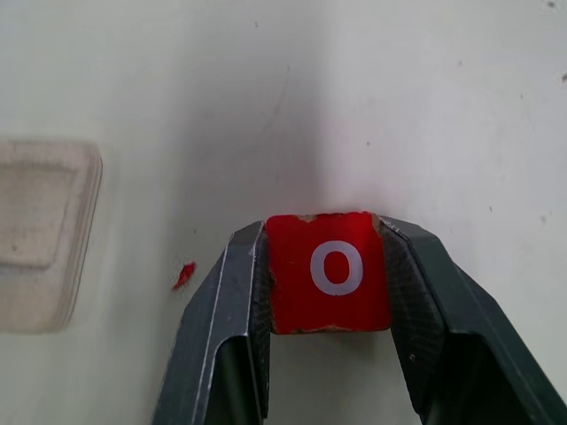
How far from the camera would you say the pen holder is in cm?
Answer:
I can't answer that: there isn't a pen holder in the photo.
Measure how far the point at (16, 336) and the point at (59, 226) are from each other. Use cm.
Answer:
I get 3.6 cm.
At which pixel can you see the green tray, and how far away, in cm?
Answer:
I can't spot any green tray.
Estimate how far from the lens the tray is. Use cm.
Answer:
I'd estimate 10.7 cm.
